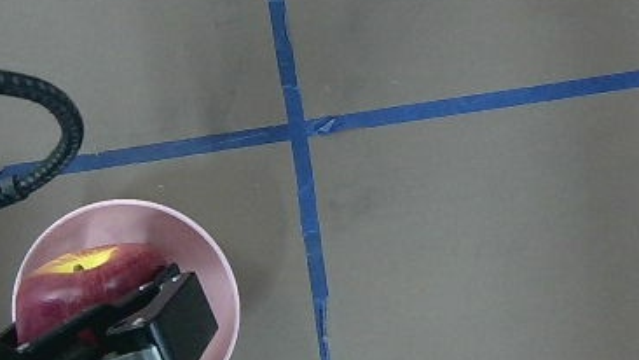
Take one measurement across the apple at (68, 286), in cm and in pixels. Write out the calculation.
Physical size ≈ 7.8 cm
Edge pixels: (16, 312), (153, 246)
Apparent size = sqrt((153 - 16)^2 + (312 - 246)^2) = 152 px
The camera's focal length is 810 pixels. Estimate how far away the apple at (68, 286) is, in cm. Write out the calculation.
Depth = focal length * physical size / apparent size = 810 * 7.8 / 152 = 41.6 cm
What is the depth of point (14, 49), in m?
0.464
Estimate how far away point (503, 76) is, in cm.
46.7
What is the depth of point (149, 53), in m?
0.465
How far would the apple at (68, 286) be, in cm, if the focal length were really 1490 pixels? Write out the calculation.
Depth = focal length * physical size / apparent size = 1490 * 7.8 / 152 = 76.5 cm
